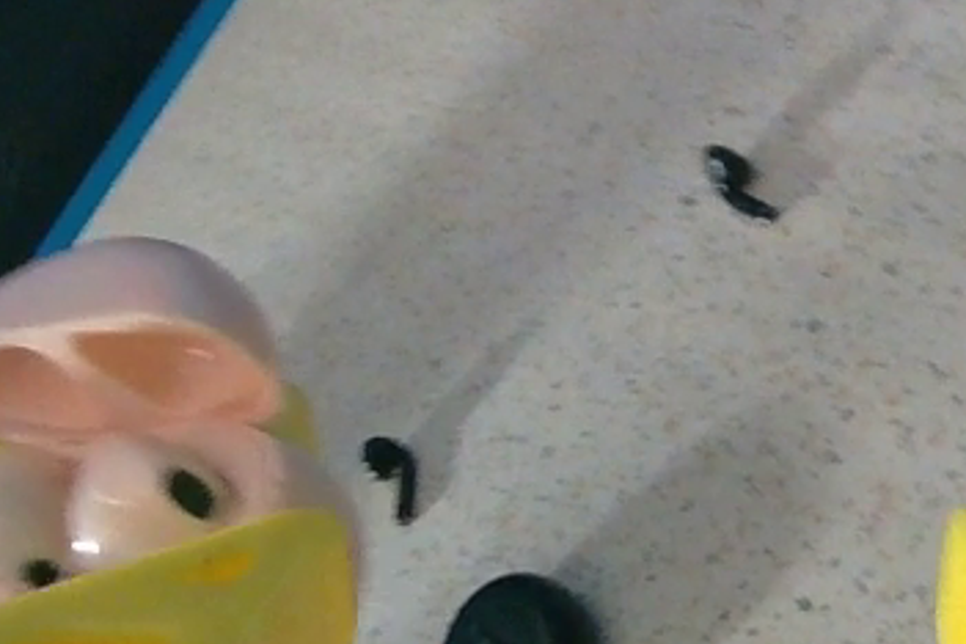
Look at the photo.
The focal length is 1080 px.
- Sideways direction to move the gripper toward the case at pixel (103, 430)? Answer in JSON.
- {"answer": "left"}
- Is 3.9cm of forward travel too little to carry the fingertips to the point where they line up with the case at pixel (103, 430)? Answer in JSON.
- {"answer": false}
